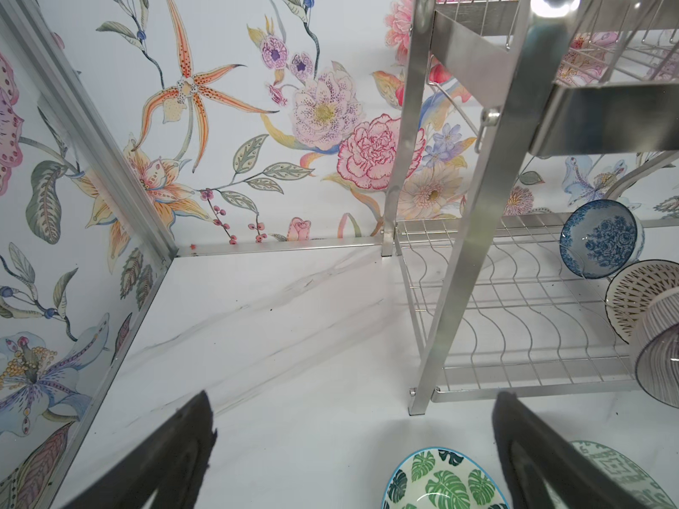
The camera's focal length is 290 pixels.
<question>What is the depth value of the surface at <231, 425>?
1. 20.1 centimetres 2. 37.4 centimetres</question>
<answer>2</answer>
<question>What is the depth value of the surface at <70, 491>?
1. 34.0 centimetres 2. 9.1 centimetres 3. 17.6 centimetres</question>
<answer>1</answer>
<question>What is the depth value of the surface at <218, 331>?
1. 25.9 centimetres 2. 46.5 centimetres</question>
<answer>2</answer>
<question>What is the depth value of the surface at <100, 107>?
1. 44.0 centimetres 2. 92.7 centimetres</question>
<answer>1</answer>
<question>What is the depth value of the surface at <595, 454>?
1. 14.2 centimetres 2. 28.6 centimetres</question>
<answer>2</answer>
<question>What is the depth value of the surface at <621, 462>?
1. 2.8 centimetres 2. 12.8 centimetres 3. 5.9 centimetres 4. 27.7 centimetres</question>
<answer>4</answer>
